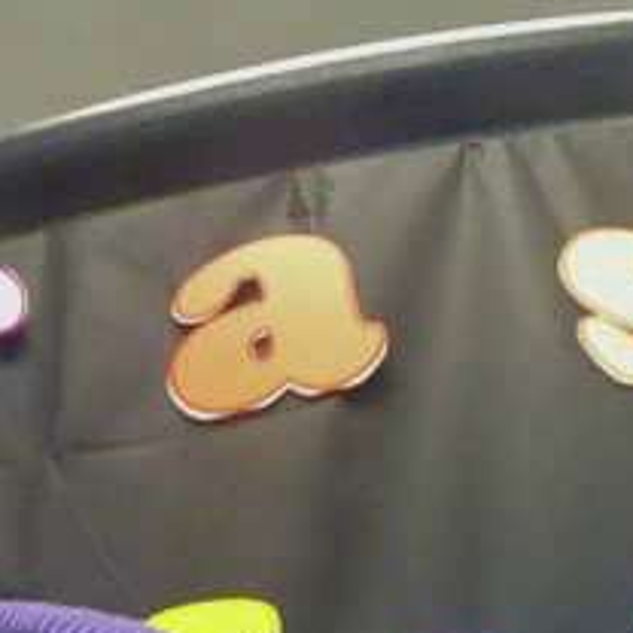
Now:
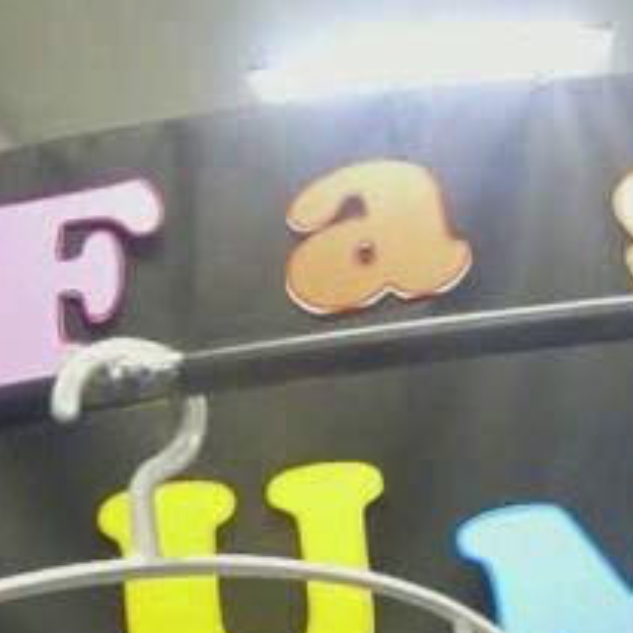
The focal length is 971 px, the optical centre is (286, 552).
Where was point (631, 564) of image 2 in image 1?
out of view
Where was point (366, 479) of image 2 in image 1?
[261, 619]
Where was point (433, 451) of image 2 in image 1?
[344, 584]
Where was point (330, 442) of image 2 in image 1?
[216, 576]
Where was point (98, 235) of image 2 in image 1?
out of view
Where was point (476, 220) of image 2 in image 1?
[393, 299]
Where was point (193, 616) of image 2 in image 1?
out of view
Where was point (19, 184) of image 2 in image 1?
out of view
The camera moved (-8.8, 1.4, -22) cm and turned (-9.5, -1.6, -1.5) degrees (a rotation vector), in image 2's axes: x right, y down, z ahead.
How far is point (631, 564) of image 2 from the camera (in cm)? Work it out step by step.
In image 1: out of view, so can't triangulate
Estimated depth ≈ 100.8 cm
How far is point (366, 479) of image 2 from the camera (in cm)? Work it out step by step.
In image 1: (261, 619)
Lens distortion: too large to triangulate
Estimated depth ≈ 108.6 cm
